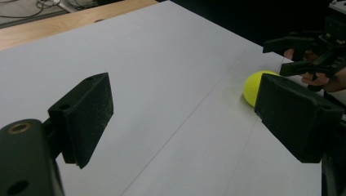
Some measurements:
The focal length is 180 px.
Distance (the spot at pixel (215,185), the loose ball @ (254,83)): 6.7 inches
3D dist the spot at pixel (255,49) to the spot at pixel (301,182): 14.0 inches
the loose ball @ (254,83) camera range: 11.4 inches
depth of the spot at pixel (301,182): 9.5 inches
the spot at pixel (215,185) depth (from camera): 8.4 inches
